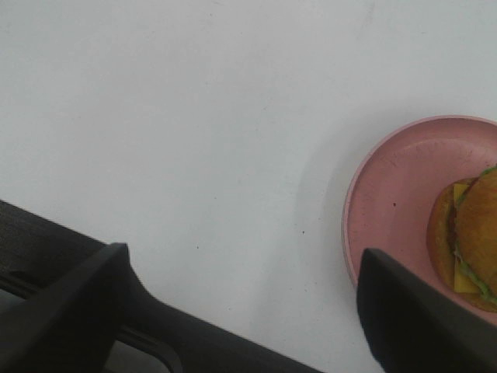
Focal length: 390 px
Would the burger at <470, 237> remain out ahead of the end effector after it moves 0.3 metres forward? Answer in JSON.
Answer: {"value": false}
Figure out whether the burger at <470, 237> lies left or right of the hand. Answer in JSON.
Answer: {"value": "right"}
